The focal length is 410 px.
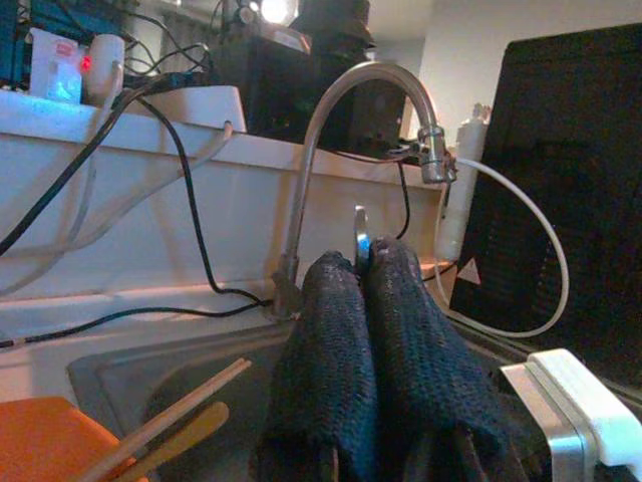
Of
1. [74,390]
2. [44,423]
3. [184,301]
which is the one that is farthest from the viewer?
[184,301]

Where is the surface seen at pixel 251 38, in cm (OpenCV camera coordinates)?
(-10.4, -29.1, 57.0)

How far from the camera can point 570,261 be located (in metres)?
0.557

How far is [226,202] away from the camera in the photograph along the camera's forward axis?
0.508m

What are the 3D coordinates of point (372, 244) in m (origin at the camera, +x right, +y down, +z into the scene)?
(0.011, 0.000, 0.098)

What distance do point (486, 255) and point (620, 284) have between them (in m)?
0.177

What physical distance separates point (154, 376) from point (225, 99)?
0.947ft

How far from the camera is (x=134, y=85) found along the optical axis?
1.420 feet

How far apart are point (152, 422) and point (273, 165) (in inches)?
13.82

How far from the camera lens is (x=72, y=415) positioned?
0.235 meters

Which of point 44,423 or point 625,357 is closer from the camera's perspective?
point 44,423

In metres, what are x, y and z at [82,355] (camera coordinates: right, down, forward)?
(-0.235, 0.108, 0.392)

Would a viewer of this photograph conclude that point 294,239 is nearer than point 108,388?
No

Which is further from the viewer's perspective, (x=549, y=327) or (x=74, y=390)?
(x=549, y=327)

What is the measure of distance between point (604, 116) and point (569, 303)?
0.825 feet

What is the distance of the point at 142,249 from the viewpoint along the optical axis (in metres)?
0.461

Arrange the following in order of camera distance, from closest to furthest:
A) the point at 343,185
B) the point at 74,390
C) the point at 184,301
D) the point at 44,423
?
1. the point at 44,423
2. the point at 74,390
3. the point at 184,301
4. the point at 343,185

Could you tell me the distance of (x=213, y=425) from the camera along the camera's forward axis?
219 millimetres

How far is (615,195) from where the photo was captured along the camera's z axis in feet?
1.686

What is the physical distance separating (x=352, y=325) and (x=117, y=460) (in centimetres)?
19.9

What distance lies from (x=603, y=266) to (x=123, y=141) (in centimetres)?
59.4

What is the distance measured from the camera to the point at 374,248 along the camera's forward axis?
0.096m

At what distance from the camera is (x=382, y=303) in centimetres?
7.4
